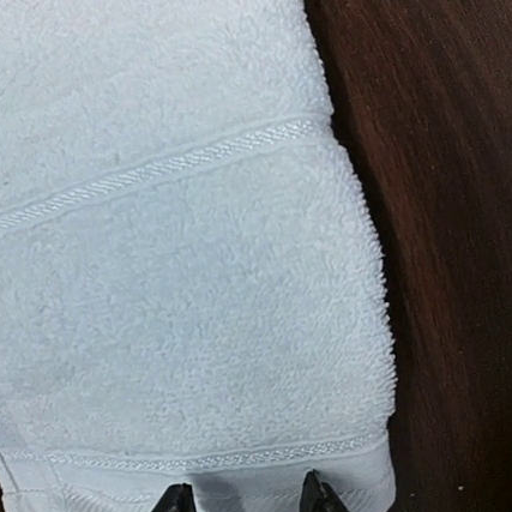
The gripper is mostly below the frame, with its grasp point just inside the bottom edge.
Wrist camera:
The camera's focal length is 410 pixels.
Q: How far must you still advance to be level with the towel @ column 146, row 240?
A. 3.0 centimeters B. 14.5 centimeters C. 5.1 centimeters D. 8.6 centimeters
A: A
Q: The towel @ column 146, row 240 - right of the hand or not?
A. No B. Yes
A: A
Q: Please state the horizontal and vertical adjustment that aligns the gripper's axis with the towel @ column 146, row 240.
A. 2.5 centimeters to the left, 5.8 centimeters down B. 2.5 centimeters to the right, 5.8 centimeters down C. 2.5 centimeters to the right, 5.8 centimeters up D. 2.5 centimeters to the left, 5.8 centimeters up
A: D
